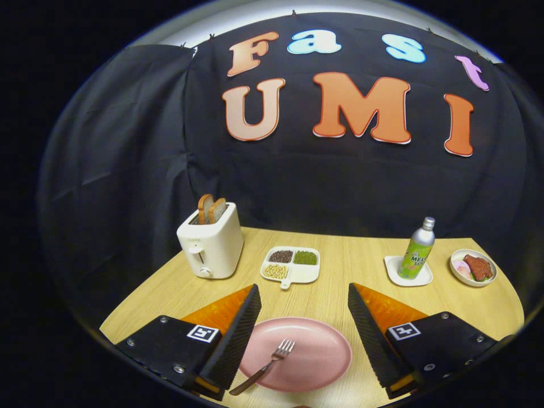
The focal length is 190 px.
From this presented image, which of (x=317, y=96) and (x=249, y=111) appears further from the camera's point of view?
(x=249, y=111)

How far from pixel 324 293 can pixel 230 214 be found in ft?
1.123

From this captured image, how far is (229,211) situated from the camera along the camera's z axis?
526 millimetres

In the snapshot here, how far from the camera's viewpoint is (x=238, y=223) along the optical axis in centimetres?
58.1

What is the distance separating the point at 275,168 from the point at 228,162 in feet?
0.783

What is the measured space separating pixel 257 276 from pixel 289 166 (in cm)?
47.5

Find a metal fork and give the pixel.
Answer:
[266, 365]

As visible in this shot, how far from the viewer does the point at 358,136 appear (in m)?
0.559

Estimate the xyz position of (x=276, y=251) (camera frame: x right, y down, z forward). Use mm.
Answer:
(10, 173, 571)

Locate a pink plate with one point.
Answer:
[322,357]

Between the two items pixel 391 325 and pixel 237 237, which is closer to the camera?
pixel 391 325

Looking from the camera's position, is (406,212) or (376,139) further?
(406,212)

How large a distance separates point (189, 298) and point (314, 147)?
68.4 centimetres

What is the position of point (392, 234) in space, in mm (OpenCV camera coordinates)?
(493, 145, 638)

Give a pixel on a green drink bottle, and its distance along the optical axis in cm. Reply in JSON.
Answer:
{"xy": [417, 254], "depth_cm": 32.1}

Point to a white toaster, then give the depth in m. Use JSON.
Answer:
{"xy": [211, 245], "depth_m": 0.412}

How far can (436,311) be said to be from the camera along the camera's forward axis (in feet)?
0.716

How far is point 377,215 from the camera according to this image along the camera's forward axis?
0.642 metres

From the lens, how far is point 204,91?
27.57 inches

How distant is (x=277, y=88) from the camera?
1.948 ft

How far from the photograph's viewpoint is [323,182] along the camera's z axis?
26.95 inches
